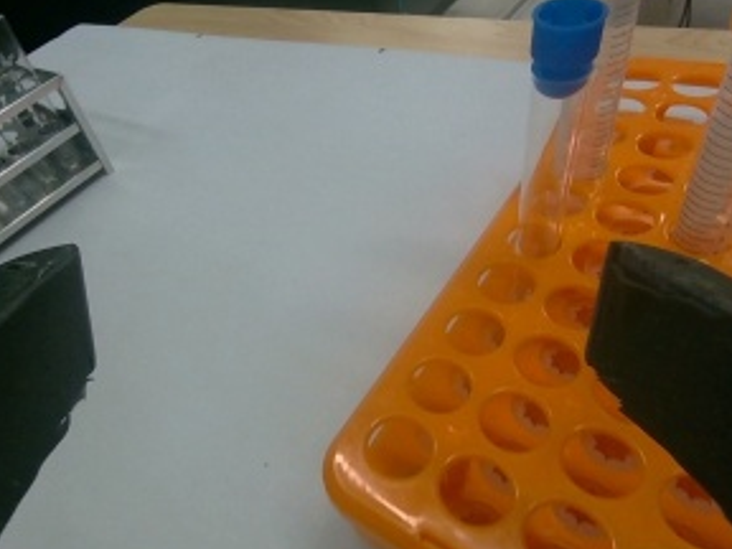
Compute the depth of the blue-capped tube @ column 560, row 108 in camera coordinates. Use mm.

About 151 millimetres.

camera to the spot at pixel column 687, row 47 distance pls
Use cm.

About 40.0 centimetres.

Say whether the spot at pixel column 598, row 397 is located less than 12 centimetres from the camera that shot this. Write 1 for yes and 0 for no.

0

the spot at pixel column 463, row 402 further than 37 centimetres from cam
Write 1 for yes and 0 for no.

0

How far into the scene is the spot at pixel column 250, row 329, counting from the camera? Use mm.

About 253 millimetres.

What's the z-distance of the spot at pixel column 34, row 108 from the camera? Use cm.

About 32.5 centimetres.

